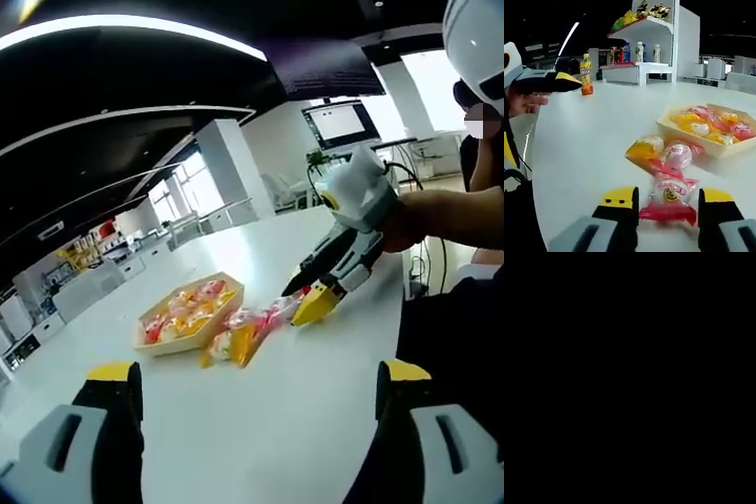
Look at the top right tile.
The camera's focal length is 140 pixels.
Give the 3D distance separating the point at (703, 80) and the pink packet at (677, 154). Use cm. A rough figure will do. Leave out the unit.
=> 268
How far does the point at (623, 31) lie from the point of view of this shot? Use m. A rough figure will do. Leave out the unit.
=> 1.07
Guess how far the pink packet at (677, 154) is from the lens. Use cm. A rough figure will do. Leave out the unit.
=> 15
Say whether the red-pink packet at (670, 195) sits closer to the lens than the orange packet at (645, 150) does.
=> yep
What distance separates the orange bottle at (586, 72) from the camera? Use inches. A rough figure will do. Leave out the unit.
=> 26
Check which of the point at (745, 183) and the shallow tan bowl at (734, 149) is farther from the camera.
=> shallow tan bowl at (734, 149)
